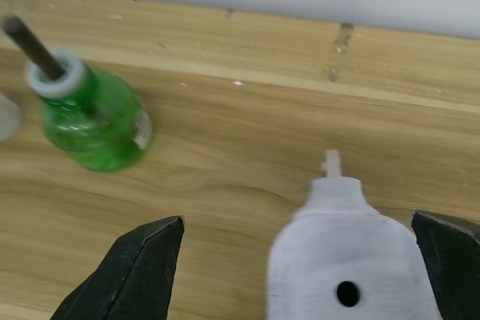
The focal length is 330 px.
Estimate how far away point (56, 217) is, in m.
0.162
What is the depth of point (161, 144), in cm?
17.7
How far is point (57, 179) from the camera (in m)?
0.170
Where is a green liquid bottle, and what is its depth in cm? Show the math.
Pixel: (96, 122)
Opposite edges: (57, 147), (112, 75)
Apparent span = √((112 − 57)² + (147 − 75)²) = 91 px
Actual span ≈ 4.2 cm
Depth = focal length × actual span ÷ apparent span = 330 × 4.2 ÷ 91 = 15.2 cm
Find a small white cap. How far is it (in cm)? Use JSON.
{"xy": [63, 88], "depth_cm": 13.1}
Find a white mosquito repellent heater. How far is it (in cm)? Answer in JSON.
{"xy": [352, 319], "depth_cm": 10.3}
